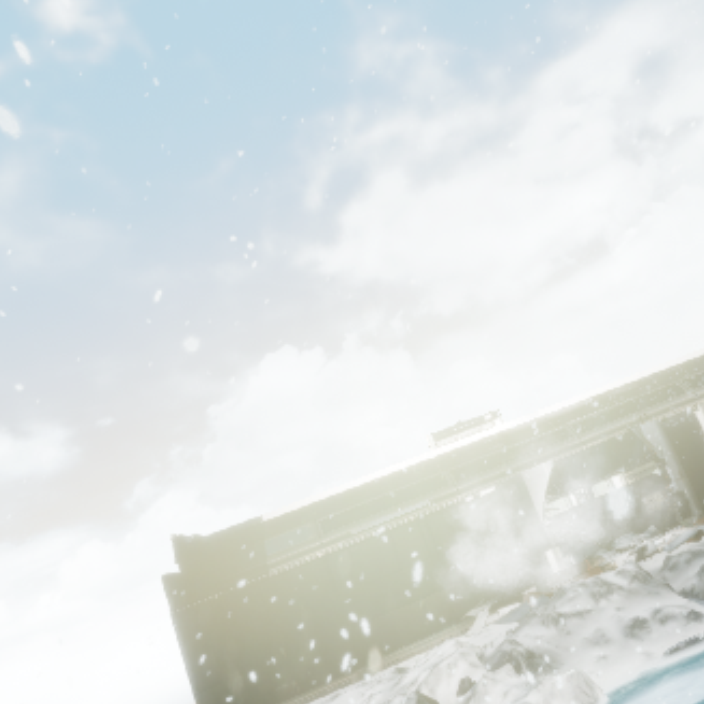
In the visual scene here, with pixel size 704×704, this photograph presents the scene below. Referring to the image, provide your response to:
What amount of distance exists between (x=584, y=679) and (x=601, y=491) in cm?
1667

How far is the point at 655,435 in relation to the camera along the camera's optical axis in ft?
54.3

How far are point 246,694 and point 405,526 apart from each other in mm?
5056

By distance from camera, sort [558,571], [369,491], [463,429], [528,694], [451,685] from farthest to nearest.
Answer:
1. [463,429]
2. [369,491]
3. [558,571]
4. [451,685]
5. [528,694]

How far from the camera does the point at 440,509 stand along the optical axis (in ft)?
54.5

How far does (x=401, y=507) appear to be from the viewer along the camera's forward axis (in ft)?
56.7

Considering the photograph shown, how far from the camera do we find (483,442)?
65.0ft

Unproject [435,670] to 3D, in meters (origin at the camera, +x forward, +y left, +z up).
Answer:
(11.14, -1.44, -5.37)

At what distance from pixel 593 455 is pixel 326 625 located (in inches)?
501

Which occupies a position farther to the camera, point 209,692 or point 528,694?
point 209,692

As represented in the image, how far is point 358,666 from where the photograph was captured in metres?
15.6

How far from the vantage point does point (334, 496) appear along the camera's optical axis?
19.7 metres

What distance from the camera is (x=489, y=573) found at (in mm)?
16036

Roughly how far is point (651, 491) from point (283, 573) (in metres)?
15.3

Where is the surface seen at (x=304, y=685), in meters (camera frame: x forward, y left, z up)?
(15.51, 0.98, -7.59)

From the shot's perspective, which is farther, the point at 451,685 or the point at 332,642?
the point at 332,642

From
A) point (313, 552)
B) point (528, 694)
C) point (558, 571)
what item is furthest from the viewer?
point (313, 552)

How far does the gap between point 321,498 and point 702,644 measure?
39.6 feet

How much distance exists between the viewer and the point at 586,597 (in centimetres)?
1206

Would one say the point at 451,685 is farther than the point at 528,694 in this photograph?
Yes

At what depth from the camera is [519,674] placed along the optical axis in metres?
10.4

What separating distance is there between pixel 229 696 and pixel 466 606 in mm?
5613

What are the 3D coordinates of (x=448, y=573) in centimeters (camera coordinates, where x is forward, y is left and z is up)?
(1610, -238, -539)
